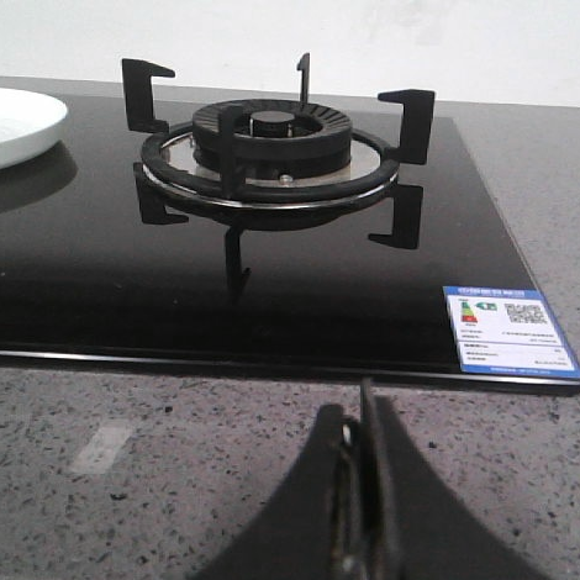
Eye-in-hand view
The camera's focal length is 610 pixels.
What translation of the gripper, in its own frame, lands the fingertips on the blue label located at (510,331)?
0.065 m right / 0.038 m down / 0.134 m forward
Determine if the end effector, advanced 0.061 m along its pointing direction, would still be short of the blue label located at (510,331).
yes
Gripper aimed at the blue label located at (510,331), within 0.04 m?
no
